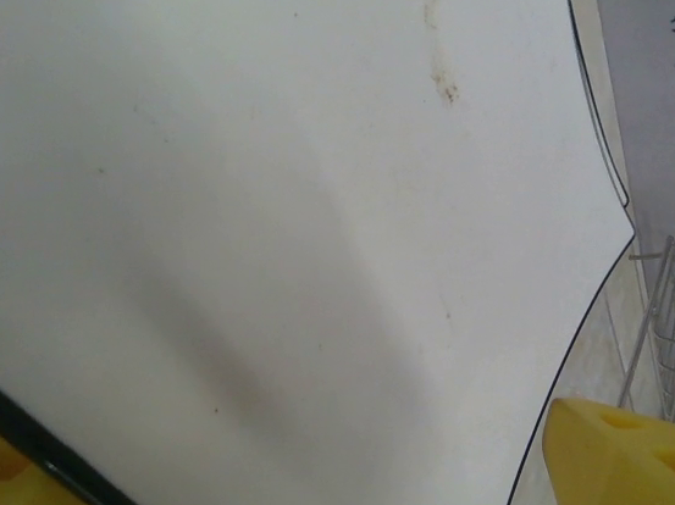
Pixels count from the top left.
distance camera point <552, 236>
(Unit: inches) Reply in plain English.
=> Point <552, 236> appears at a camera distance of 9.6 inches.
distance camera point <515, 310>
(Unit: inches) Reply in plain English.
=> Point <515, 310> appears at a camera distance of 8.6 inches.
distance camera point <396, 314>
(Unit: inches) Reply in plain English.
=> Point <396, 314> appears at a camera distance of 6.3 inches.
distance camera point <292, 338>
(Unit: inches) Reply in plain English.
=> Point <292, 338> appears at a camera distance of 5.1 inches.
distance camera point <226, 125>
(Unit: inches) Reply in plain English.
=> Point <226, 125> appears at a camera distance of 4.4 inches.
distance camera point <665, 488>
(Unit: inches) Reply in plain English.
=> Point <665, 488> appears at a camera distance of 2.4 inches.
